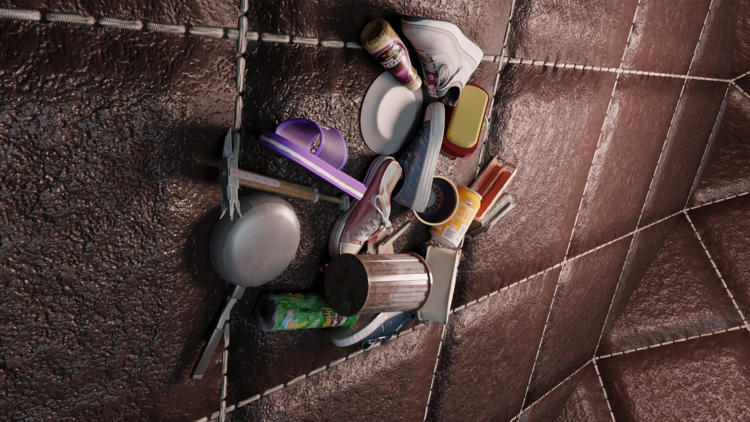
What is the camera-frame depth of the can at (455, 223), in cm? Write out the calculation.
Opposite edges: (470, 189), (441, 244)
True size across the line of sight ~ 15.3 cm
Apparent size = sqrt((470 - 441)**2 + (244 - 189)**2) = 62 px
Focal length ~ 540 px
Depth = focal length * true size / apparent size = 540 * 15.3 / 62 = 133.3 cm
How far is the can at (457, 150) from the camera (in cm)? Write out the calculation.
Opposite edges: (440, 152), (488, 126)
True size across the line of sight ~ 12.3 cm
Apparent size = sqrt((488 - 440)**2 + (152 - 126)**2) = 55 px
Depth = focal length * true size / apparent size = 540 * 12.3 / 55 = 120.8 cm
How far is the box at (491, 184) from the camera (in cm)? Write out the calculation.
Opposite edges: (514, 164), (474, 219)
True size across the line of sight ~ 17.6 cm
Apparent size = sqrt((514 - 474)**2 + (219 - 164)**2) = 68 px
Depth = focal length * true size / apparent size = 540 * 17.6 / 68 = 139.8 cm
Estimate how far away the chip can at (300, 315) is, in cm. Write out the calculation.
Opposite edges: (256, 322), (359, 315)
True size across the line of sight ~ 20.6 cm
Apparent size = sqrt((359 - 256)**2 + (322 - 315)**2) = 103 px
Depth = focal length * true size / apparent size = 540 * 20.6 / 103 = 108.0 cm
